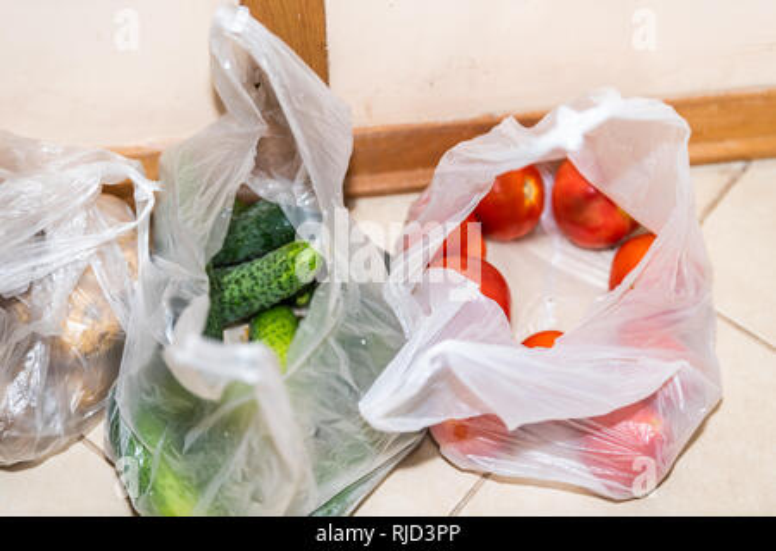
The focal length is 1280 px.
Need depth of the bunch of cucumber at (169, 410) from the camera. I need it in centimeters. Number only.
95
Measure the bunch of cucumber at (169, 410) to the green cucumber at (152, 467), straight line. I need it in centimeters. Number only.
4
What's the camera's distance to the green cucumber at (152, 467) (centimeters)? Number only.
93
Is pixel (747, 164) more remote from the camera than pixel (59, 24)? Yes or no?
Yes.
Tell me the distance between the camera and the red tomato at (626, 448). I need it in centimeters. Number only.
95
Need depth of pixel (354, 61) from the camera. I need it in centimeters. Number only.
105
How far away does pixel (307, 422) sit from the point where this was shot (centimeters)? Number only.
93
